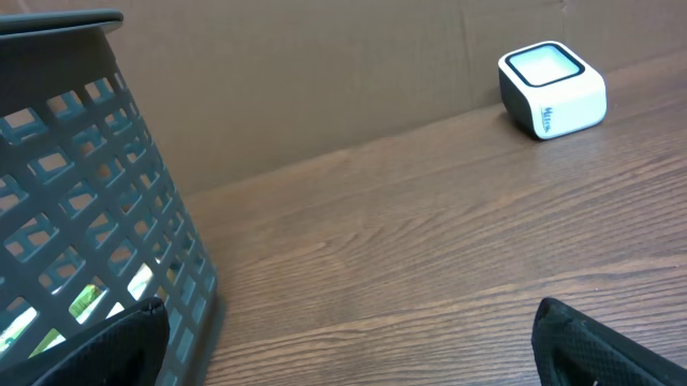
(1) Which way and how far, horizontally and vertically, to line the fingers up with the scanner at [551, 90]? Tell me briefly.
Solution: 25.1 cm right and 0.1 cm up.
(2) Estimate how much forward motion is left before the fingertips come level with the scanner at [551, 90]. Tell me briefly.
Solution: About 36.6 cm.
